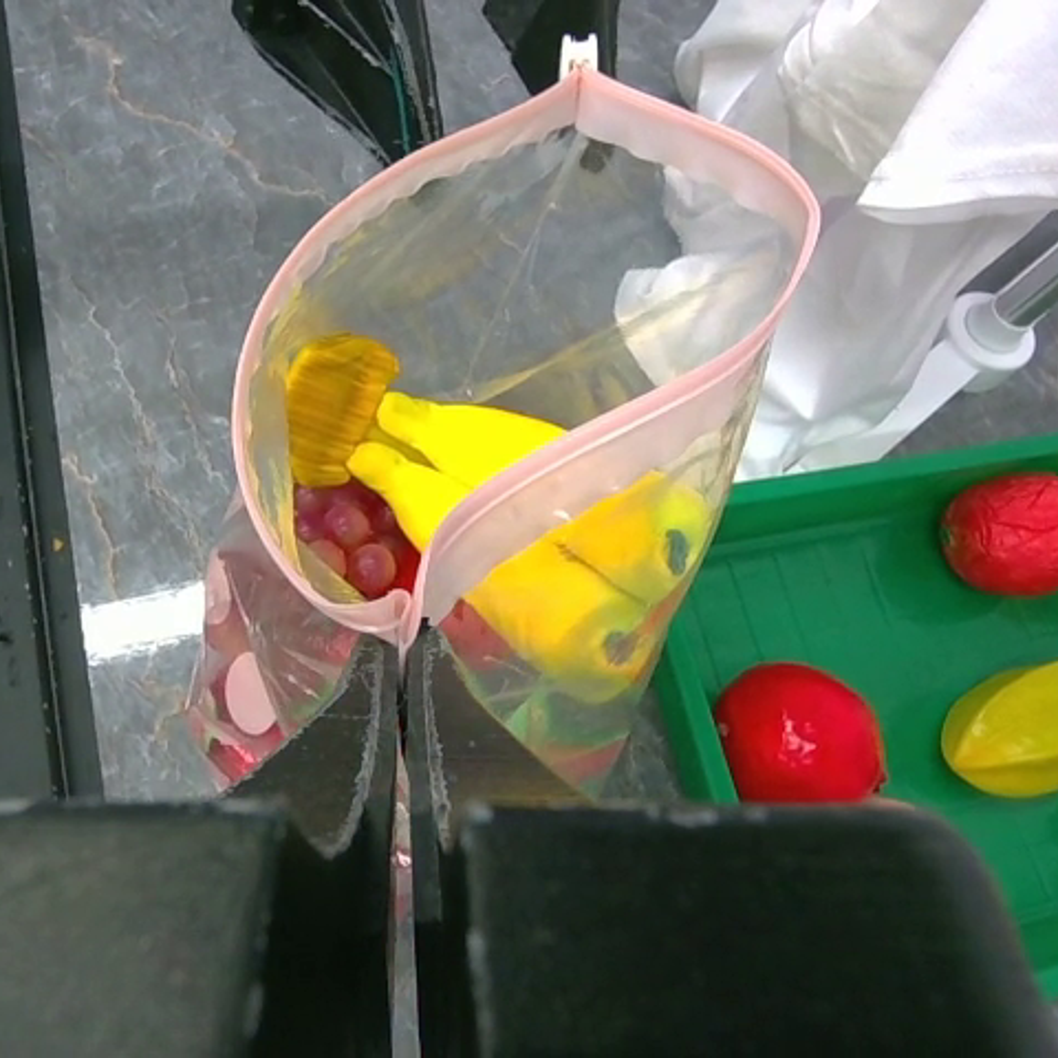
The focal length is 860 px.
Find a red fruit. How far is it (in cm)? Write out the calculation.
Location: (1021, 534)
Opposite edges: (1022, 474), (1022, 594)
Span in pixels = 594 − 474 = 120 px
Actual span ≈ 6.2 cm
Depth = focal length × actual span ÷ span in pixels = 860 × 6.2 ÷ 120 = 44.4 cm
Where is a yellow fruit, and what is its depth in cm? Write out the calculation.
Location: (1030, 728)
Opposite edges: (1023, 668), (1047, 791)
Span in pixels = √((1047 − 1023)² + (791 − 668)²) = 125 px
Actual span ≈ 6.0 cm
Depth = focal length × actual span ÷ span in pixels = 860 × 6.0 ÷ 125 = 41.3 cm
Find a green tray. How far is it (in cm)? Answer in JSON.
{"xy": [825, 574], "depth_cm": 47.7}
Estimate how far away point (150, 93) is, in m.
0.54
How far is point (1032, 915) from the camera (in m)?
0.42
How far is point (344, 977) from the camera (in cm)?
5.5
